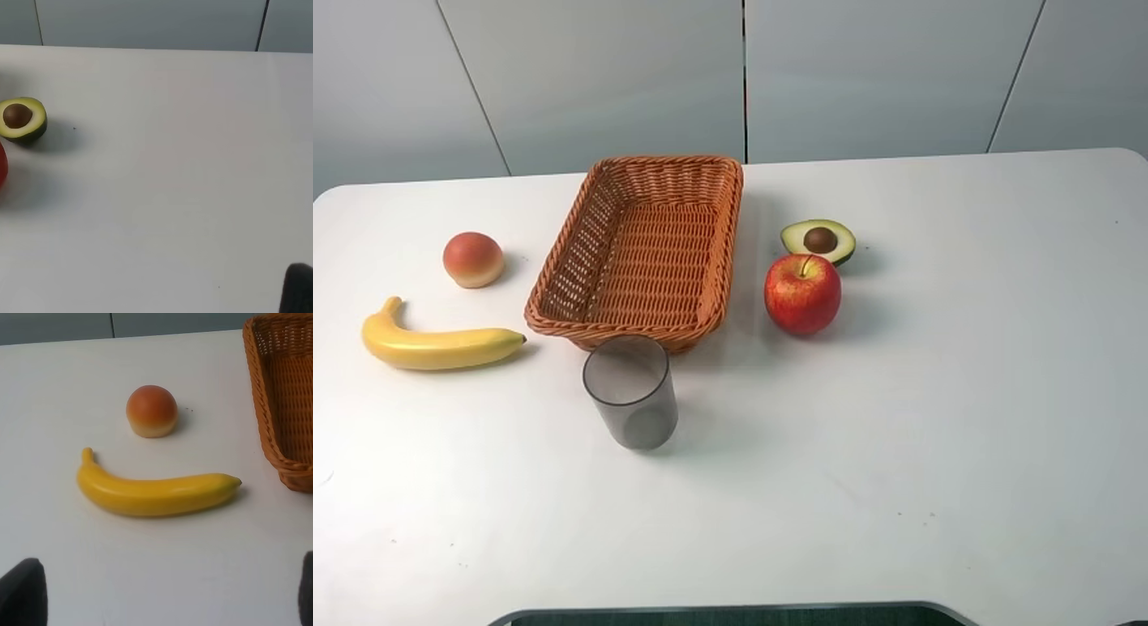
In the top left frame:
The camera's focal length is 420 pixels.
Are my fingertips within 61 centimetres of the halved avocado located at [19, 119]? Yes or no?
yes

